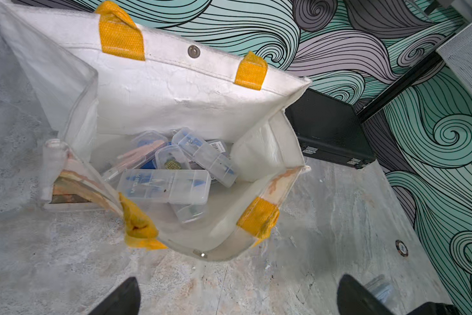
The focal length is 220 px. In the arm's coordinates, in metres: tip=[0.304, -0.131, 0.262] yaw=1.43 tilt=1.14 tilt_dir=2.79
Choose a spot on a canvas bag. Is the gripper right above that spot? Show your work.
Canvas bag: pixel (122, 79)
Where the gripper would land: (158, 312)
Error right in the picture ≈ -0.100 m
Error up in the picture ≈ 0.186 m
Picture right, in the arm's axes = (cos(yaw), sin(yaw)) = (cos(1.43), sin(1.43)) = (0.140, 0.990)
Picture up, in the arm's axes = (-sin(yaw), cos(yaw)) = (-0.990, 0.140)
Move = error right × picture right + error up × picture up = -0.100 × (0.140, 0.990) + 0.186 × (-0.990, 0.140) = (-0.198, -0.073) m
Target = tip + move = (0.304, -0.131) + (-0.198, -0.073) = (0.106, -0.204) m
Length of the move = √((-0.198)² + (-0.073)²) = 0.211 m
Lined up (within 0.02 m)? 0.211 ≥ 0.02, so no
